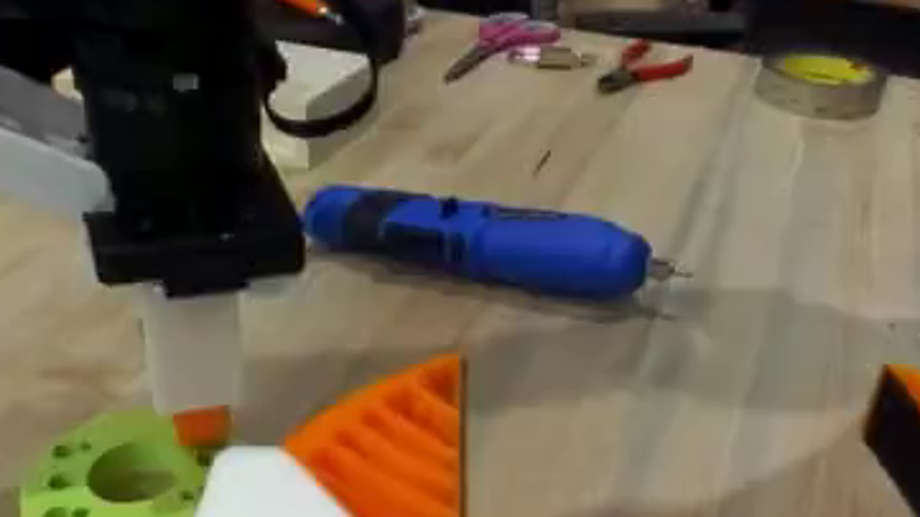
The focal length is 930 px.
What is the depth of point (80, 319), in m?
0.50
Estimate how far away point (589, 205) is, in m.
0.64
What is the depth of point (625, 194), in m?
0.65
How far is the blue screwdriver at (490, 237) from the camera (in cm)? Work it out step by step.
Physical span ≈ 4.7 cm
Edge pixels: (484, 284), (495, 203)
Apparent span = √((495 - 484)² + (284 - 203)²) = 82 px
Distance from the camera = focal length · physical span / apparent span = 930 · 4.7 / 82 = 53.3 cm
